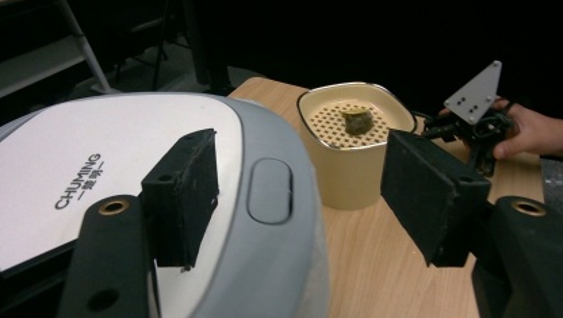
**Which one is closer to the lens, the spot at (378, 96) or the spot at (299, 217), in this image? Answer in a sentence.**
It's the spot at (299, 217).

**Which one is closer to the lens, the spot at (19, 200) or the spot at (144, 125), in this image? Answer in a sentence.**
It's the spot at (19, 200).

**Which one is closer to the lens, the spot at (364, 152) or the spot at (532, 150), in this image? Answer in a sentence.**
It's the spot at (364, 152).

